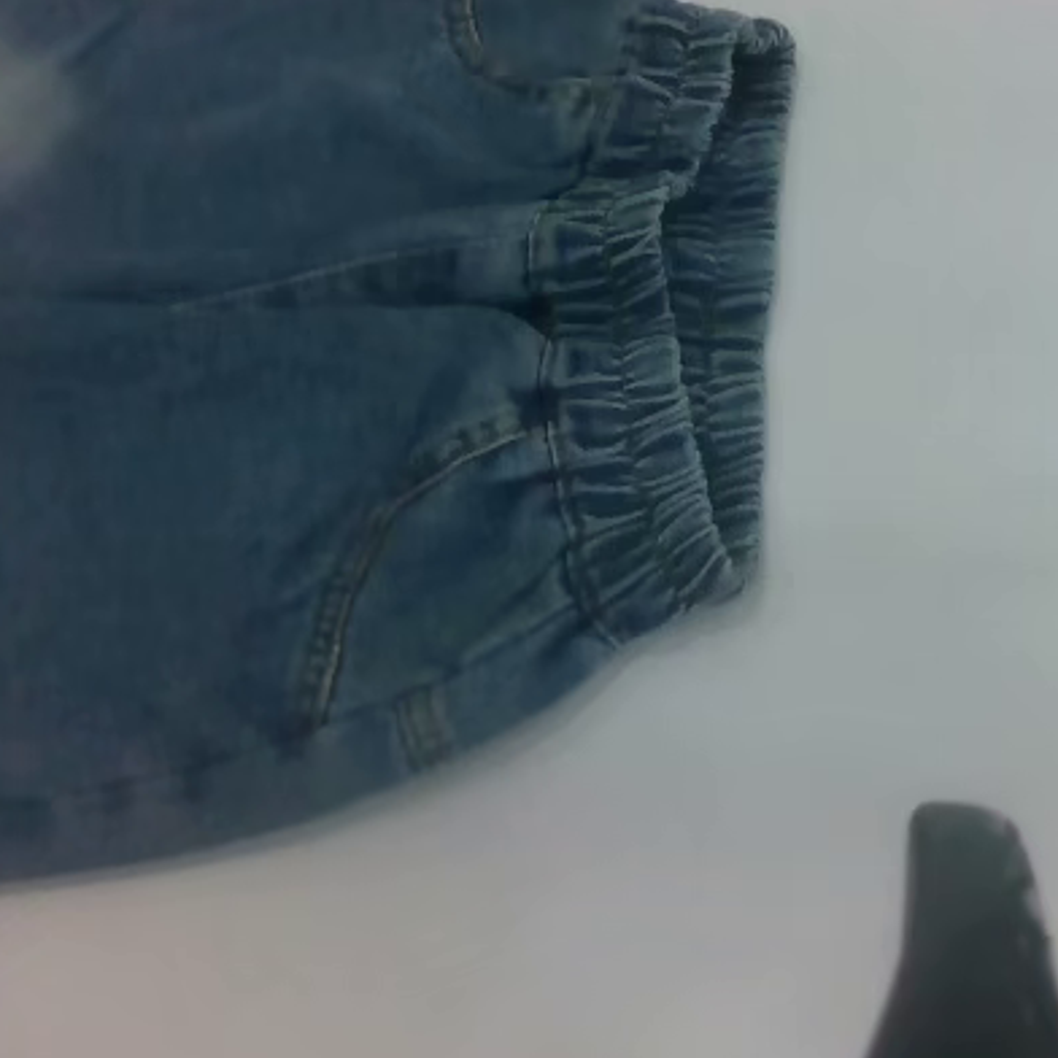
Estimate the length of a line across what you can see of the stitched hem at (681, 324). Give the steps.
Physical span ≈ 6.5 cm
Endpoints: (552, 315), (764, 330)
Apparent span = √((764 - 552)² + (330 - 315)²) = 213 px
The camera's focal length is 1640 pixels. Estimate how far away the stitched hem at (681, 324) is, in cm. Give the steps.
Distance = focal length × physical span / apparent span = 1640 × 6.5 / 213 = 50.0 cm
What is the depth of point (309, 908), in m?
0.425
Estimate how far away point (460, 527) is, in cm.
46.6
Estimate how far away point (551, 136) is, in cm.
54.1
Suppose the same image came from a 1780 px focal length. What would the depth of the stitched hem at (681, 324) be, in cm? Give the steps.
Distance = focal length × physical span / apparent span = 1780 × 6.5 / 213 = 54.3 cm
